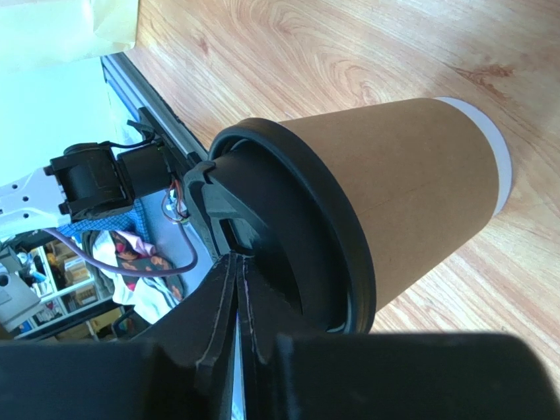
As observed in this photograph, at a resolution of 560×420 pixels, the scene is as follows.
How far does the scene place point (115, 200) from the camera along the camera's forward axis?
0.49 metres

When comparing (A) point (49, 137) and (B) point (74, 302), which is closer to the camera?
(A) point (49, 137)

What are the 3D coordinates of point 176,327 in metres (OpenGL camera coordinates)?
(-0.020, -0.023, -0.081)

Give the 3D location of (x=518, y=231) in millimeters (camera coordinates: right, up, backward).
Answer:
(98, -9, -184)

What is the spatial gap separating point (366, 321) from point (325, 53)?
0.17 m

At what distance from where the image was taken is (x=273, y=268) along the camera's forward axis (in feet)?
0.42

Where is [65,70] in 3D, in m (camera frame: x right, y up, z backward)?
(-0.372, 0.241, -0.704)

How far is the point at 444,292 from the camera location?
0.23 m

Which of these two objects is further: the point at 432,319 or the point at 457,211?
the point at 432,319

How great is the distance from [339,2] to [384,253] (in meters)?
0.15

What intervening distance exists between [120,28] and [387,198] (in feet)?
1.56

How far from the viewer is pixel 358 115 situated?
15.4 centimetres

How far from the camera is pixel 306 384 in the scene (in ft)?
0.11

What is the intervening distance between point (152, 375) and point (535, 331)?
0.664ft

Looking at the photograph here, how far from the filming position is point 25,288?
109.2 cm

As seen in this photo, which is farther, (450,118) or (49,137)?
(49,137)

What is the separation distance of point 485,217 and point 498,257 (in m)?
0.03

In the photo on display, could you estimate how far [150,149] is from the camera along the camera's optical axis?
53.3 centimetres

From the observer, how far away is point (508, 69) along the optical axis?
16.4 centimetres

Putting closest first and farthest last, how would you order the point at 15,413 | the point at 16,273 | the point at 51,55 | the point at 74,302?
the point at 15,413 < the point at 51,55 < the point at 16,273 < the point at 74,302

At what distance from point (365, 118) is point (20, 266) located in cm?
104.5

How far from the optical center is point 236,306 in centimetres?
10.6

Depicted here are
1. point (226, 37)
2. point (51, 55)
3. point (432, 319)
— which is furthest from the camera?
point (51, 55)
